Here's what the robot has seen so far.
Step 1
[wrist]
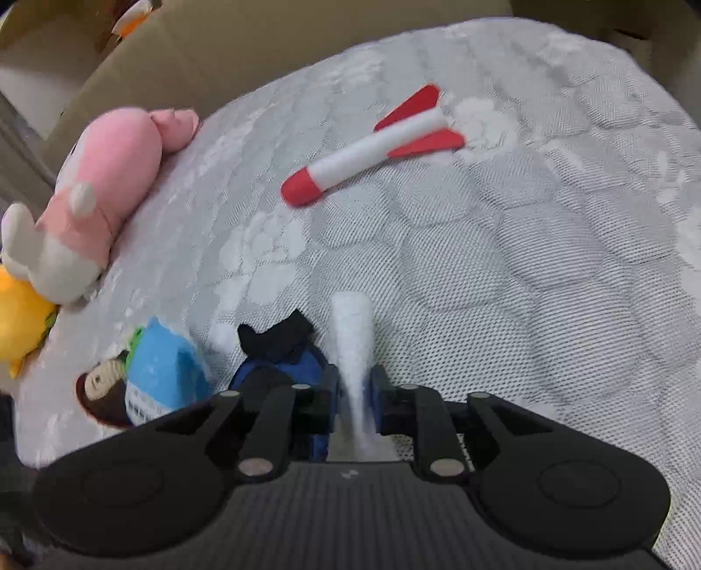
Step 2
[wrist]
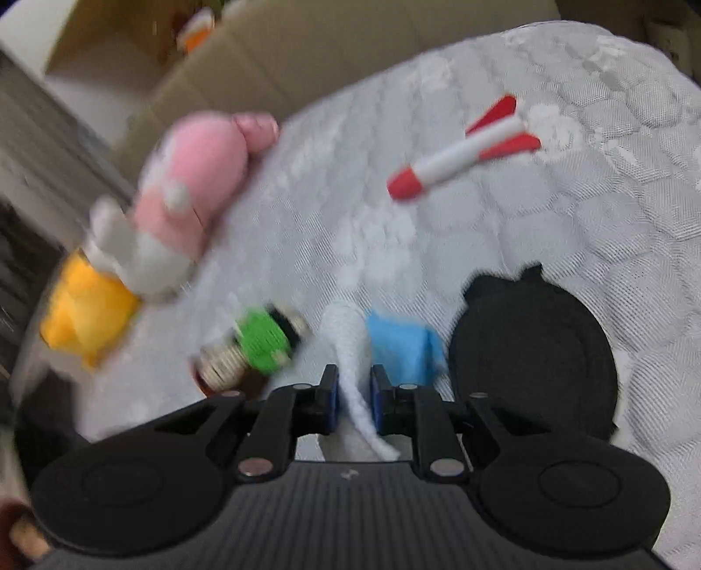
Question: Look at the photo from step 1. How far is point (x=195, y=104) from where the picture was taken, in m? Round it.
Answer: Around 0.64 m.

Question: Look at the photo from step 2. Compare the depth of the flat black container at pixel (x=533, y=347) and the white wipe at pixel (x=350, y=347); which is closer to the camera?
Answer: The white wipe.

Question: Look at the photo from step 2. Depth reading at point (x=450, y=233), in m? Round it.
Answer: Around 0.30 m.

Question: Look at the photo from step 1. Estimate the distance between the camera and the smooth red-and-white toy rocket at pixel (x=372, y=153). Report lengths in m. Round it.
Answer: Around 0.27 m.

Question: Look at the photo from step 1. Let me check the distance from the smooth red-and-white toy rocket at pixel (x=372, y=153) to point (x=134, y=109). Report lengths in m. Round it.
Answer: Around 0.52 m.

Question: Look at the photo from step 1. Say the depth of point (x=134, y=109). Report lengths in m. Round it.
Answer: Around 0.44 m.

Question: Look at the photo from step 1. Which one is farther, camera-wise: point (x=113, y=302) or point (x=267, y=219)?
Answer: Point (x=113, y=302).

